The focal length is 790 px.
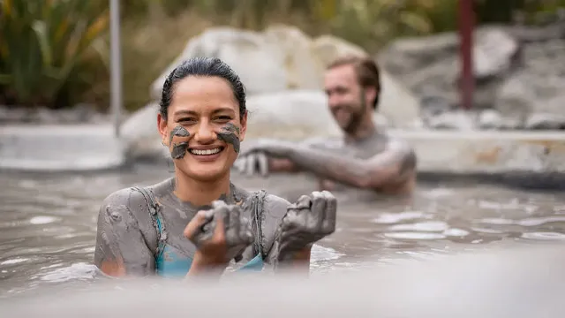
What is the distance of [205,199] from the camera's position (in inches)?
100

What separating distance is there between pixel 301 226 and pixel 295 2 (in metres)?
9.63

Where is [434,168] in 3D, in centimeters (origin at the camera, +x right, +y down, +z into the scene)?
(111, 7, 579)

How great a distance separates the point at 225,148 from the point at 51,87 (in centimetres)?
763

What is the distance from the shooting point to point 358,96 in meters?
4.75

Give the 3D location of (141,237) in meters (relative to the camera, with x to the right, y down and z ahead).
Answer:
(-0.43, 0.24, 2.43)

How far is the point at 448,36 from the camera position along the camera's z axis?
11.4 meters

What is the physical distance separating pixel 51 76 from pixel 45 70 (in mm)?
155

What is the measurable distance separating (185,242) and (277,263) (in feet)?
1.05

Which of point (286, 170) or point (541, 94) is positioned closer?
point (286, 170)

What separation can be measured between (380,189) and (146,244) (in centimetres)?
250

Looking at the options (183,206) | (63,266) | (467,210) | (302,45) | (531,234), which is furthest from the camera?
(302,45)

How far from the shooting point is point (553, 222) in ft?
13.2

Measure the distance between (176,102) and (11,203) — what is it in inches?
109

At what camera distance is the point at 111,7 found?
6660 millimetres

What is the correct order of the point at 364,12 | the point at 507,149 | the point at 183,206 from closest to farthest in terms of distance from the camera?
1. the point at 183,206
2. the point at 507,149
3. the point at 364,12

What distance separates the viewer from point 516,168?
5512 millimetres

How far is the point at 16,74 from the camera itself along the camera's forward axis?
8.96 m

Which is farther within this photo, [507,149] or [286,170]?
[507,149]

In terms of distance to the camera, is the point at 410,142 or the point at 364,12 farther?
the point at 364,12

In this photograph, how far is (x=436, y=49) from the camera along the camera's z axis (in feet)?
37.0

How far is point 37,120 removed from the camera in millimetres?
8836

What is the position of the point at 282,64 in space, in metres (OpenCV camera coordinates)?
(0.01, -1.09, 9.18)
